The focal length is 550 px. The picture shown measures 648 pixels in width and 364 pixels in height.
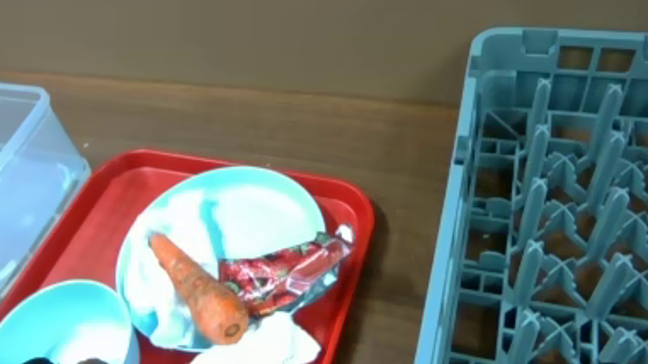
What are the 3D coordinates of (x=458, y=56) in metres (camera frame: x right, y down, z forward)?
(0.125, -0.116, 0.515)

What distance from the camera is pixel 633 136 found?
49.1cm

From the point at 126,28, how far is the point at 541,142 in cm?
45.0

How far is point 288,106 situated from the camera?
60.4cm

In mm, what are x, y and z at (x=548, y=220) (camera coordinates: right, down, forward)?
(180, 31, 441)

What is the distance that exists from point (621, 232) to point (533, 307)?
0.314ft

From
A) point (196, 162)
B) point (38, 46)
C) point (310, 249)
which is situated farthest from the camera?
point (38, 46)

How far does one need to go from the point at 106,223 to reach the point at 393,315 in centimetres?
29.2

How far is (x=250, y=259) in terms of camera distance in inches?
17.91

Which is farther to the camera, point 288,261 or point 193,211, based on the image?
point 193,211

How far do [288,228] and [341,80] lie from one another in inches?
7.19

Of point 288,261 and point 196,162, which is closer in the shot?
point 288,261

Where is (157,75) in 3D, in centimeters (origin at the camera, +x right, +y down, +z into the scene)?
(-19.9, -12.7, 65.8)

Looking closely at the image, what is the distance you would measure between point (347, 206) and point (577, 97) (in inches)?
9.18

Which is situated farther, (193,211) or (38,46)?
(38,46)

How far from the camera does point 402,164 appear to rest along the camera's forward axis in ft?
1.728

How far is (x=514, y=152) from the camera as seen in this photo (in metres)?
0.497

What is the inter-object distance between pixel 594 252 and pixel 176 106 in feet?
1.492

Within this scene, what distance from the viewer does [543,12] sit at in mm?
456

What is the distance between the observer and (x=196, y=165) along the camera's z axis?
0.552m

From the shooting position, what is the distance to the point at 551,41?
0.468 m

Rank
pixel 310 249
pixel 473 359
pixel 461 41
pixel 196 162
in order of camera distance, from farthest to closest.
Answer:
1. pixel 196 162
2. pixel 461 41
3. pixel 310 249
4. pixel 473 359

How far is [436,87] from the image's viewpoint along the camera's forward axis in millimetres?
552
